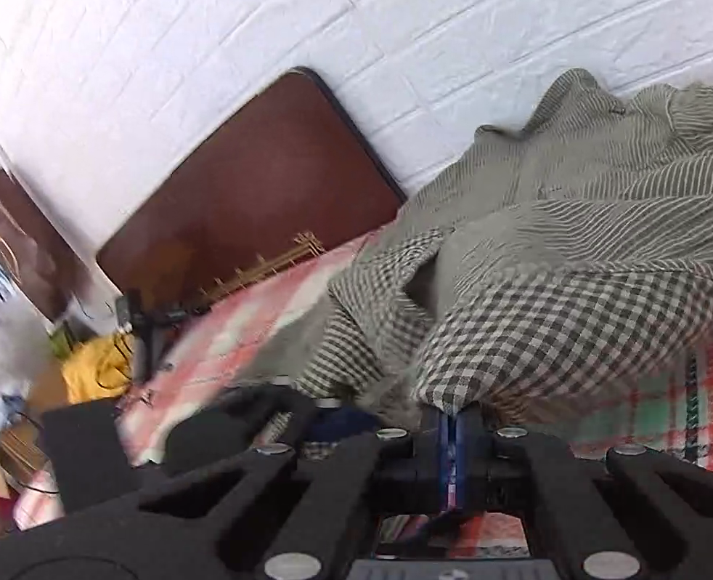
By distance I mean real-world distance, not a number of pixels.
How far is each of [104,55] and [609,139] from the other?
2.613ft

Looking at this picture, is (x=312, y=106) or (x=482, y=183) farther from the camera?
(x=312, y=106)

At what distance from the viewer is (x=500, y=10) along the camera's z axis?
19.70 inches

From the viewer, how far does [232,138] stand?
30.34 inches

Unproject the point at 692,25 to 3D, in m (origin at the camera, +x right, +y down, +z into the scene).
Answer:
(0.319, -0.263, 0.412)

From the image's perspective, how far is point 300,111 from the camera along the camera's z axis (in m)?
0.684

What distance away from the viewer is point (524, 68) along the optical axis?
0.533 m

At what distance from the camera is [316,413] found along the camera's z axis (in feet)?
0.929

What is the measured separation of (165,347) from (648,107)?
3.198 ft

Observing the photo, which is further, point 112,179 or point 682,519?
point 112,179

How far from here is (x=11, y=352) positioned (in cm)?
140.1

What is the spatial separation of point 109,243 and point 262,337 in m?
0.635

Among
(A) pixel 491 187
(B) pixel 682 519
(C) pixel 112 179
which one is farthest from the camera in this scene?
(C) pixel 112 179

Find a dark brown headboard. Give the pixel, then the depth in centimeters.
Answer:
[251,186], 82.0 centimeters

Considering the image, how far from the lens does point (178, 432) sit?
0.872 ft

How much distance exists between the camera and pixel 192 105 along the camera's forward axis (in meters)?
0.782

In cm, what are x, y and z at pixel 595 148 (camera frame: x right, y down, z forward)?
(21.4, -13.0, 44.8)

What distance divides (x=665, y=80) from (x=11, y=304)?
1.770 meters
